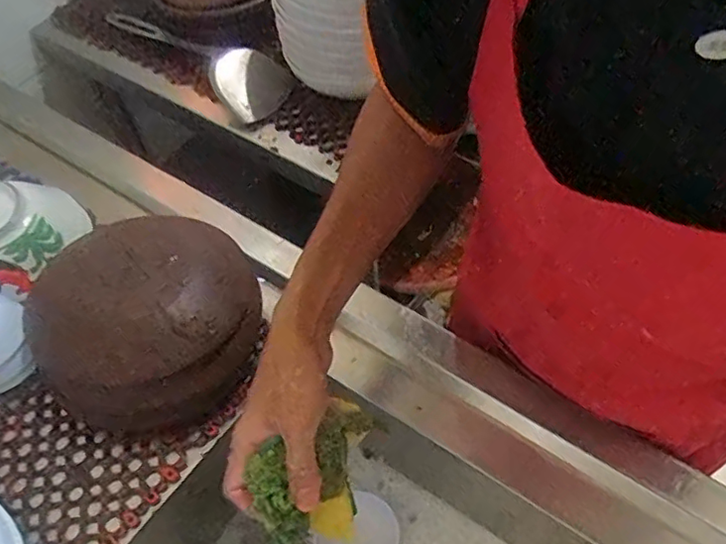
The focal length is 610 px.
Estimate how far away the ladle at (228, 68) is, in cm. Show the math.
Endpoints: (111, 12), (258, 123)
Physical size ≈ 23.1 cm
Apparent size = √((258 − 111)² + (123 − 12)²) = 184 px
Depth = focal length × physical size / apparent size = 610 × 23.1 / 184 = 76.6 cm
